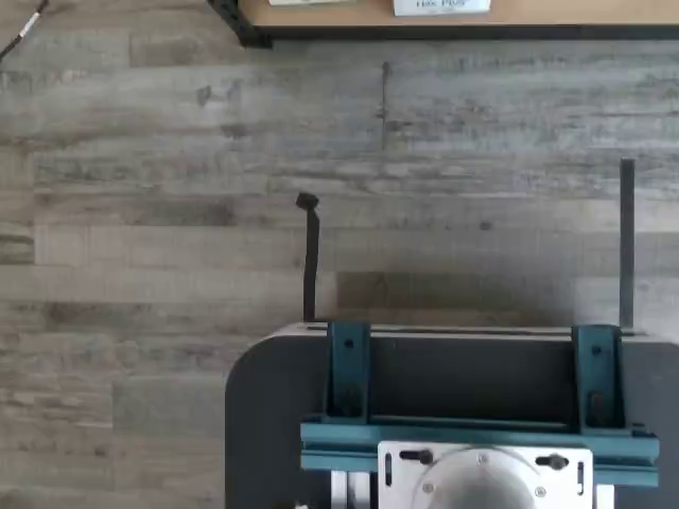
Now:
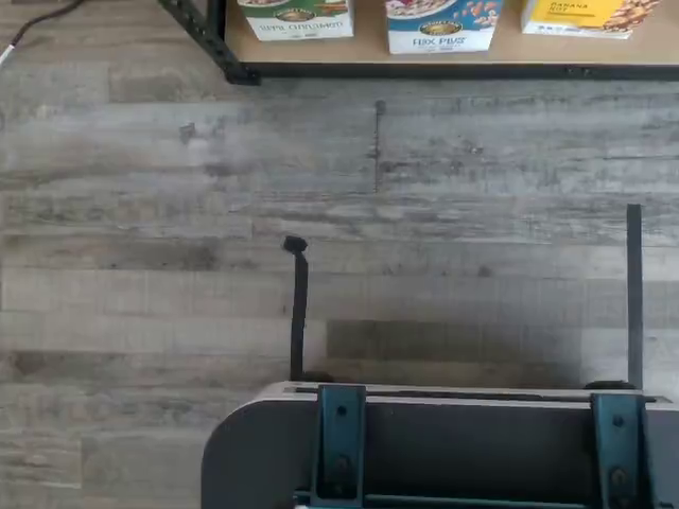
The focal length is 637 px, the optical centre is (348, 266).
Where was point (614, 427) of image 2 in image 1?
[592, 356]
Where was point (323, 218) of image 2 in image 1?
[333, 176]
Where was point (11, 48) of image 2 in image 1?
[36, 15]
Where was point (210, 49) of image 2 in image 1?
[225, 13]
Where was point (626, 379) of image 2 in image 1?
[617, 323]
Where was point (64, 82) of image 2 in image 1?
[87, 48]
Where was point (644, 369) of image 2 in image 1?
[635, 315]
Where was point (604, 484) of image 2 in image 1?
[582, 405]
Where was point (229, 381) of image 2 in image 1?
[247, 328]
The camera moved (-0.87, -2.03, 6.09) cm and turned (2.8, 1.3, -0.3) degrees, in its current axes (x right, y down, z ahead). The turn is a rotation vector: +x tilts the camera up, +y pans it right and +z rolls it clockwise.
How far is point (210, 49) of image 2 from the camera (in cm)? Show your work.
Match in image 1: (225, 13)
Lens distortion: small
With the camera's turn undone = (225, 13) rotated by (-2.8, -1.3, 0.3) degrees = (214, 47)
Shift in x = 214 - 210 = 4 px, too small to triangulate
Depth: about 79.7 cm
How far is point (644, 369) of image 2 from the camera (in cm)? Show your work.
Match in image 1: (635, 315)
Lens distortion: small
With the camera's turn undone = (635, 315) rotated by (-2.8, -1.3, 0.3) degrees = (619, 347)
Shift in x = 619 - 644 = -25 px
Pixels from centre = 619 - 348 = 271 px
Depth = (focal length * move right - pixels from centre * move ahead) / shift = (637 * (-0.87) - 271 * 6.09) / (-25) = (-554.19 - 1650.39) / (-25) = -2204.58 / (-25) = 88.2 cm
